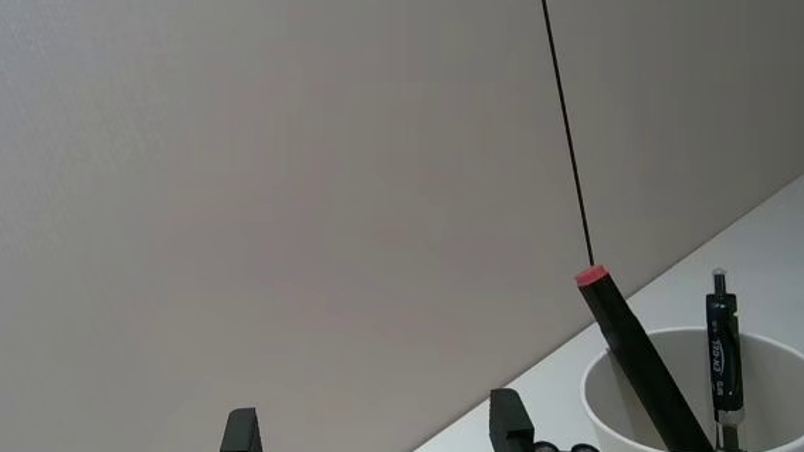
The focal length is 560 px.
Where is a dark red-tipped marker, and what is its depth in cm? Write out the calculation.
Position in the image: (677, 424)
Endpoints: (626, 376), (658, 357)
Size in pixels = sqrt((658 - 626)**2 + (376 - 357)**2) = 37 px
Physical size ~ 1.6 cm
Depth = focal length * physical size / size in pixels = 560 * 1.6 / 37 = 24.2 cm
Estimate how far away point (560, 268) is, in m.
0.47
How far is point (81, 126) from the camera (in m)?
0.28
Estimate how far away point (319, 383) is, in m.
0.37
